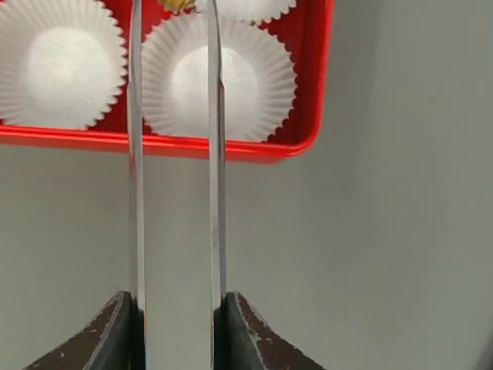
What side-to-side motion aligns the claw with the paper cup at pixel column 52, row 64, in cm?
7.0 left
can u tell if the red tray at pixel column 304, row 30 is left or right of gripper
right
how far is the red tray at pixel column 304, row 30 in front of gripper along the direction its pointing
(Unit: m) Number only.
0.161
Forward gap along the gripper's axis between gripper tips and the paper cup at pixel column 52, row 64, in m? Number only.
0.151
